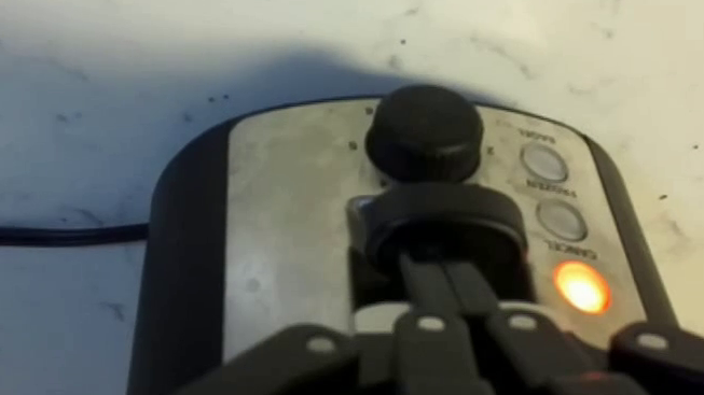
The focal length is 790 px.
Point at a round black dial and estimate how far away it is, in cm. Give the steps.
Pixel: (425, 132)
Edges: (367, 134), (483, 134)
Apparent span = 483 - 367 = 116 px
Physical span ≈ 2.8 cm
Depth = focal length · physical span / apparent span = 790 · 2.8 / 116 = 19.1 cm
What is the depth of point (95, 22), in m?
0.220
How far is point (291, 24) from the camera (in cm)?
22.1
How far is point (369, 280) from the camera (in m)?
0.173
